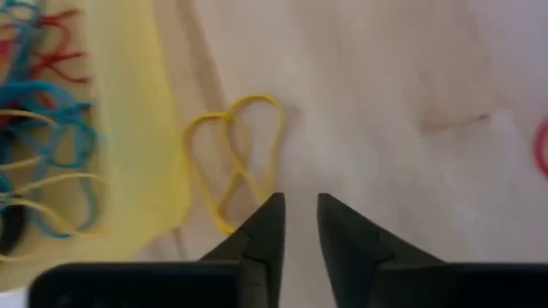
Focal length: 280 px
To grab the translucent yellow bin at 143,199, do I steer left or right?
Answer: left
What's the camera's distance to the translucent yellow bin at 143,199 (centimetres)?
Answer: 14.8
